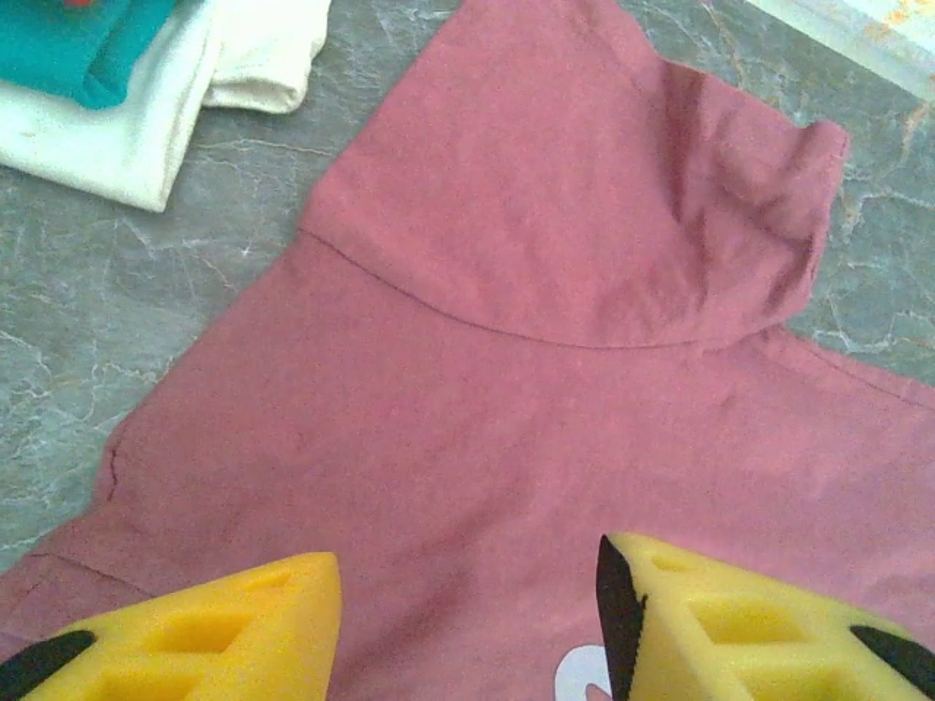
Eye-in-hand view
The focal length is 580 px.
fingertips to the teal t-shirt @ x=60, y=50, forward component along the tool axis only in centimetres? A rough figure will do.
around 9 cm
Does the end effector need a leftward or rightward shift to align with the maroon t-shirt @ x=514, y=349?
right
Does the teal t-shirt @ x=60, y=50 sit on the left-hand side of the gripper in this picture? (yes/no)
yes
remaining end effector advance to the maroon t-shirt @ x=514, y=349 in centimetres? A rough figure will do.
around 11 cm
